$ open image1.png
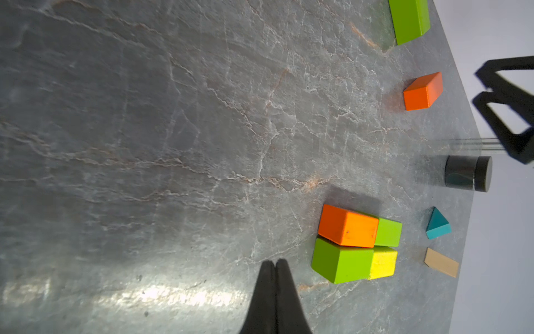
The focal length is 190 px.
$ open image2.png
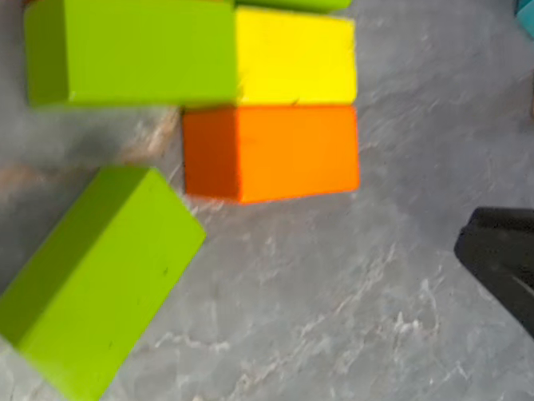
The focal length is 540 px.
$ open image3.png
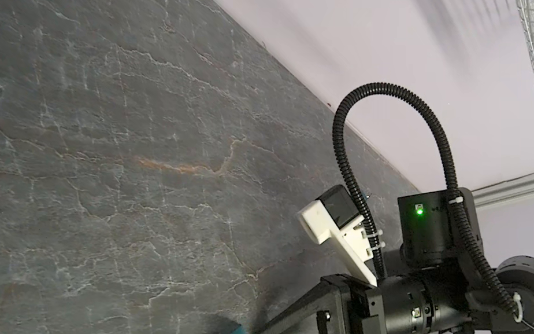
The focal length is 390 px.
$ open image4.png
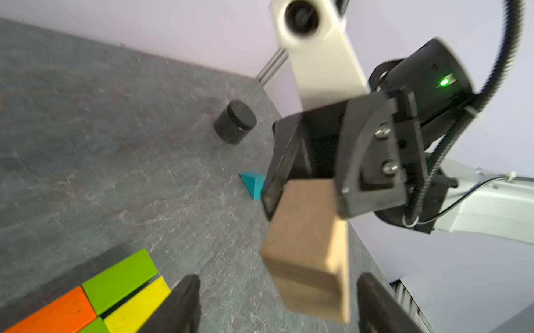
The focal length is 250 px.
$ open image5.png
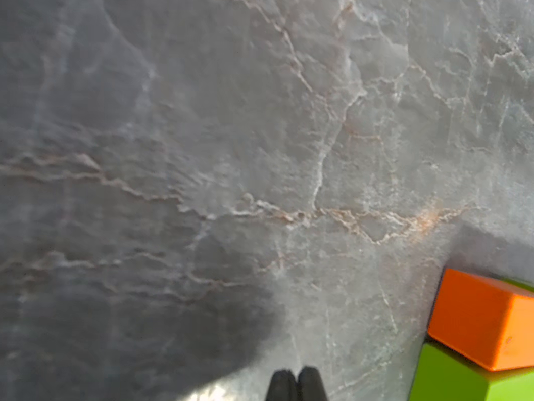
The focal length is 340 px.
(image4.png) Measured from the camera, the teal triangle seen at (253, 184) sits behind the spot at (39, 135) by 0.183m.
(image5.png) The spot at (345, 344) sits 0.124m from the camera.
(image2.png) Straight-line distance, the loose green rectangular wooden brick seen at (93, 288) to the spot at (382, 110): 0.182m.
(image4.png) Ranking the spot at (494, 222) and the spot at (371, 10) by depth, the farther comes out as the spot at (371, 10).
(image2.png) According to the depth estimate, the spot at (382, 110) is 0.281m from the camera.
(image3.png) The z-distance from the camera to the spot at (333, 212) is 0.313m.
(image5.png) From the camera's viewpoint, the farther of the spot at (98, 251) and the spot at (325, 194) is the spot at (325, 194).
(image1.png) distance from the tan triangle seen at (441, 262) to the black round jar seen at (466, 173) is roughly 0.174m
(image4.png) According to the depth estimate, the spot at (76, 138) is 0.319m from the camera.
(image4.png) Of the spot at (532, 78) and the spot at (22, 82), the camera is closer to the spot at (22, 82).
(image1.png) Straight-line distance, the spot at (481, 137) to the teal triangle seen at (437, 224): 0.479m.
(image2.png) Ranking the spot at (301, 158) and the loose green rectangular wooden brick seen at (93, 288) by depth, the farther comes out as the spot at (301, 158).
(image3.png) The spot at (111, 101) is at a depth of 0.307m.
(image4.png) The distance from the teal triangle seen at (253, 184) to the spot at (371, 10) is 0.566m.
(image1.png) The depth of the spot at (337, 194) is 0.210m.
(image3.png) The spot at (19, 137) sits 0.257m from the camera.
